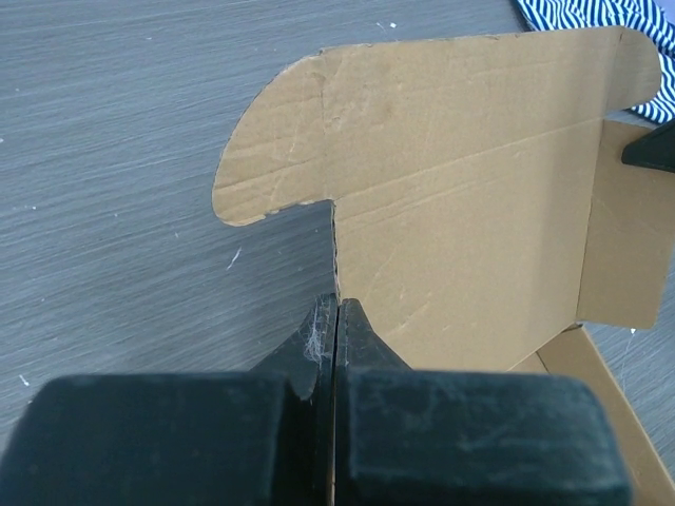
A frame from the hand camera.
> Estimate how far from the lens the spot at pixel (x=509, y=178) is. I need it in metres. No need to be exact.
0.24
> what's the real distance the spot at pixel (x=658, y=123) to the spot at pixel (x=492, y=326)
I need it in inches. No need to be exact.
20
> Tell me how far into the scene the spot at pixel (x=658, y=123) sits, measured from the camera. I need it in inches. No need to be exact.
22
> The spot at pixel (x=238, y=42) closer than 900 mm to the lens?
Yes.
